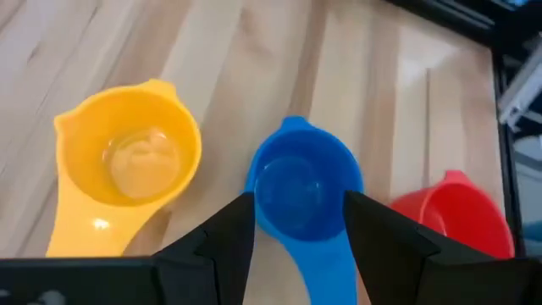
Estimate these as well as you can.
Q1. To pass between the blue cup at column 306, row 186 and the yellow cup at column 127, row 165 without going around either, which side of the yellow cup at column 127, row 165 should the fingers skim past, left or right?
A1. right

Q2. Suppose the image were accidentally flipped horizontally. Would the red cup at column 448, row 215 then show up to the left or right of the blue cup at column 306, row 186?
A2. left

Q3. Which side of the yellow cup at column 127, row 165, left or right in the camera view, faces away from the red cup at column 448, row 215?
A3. left

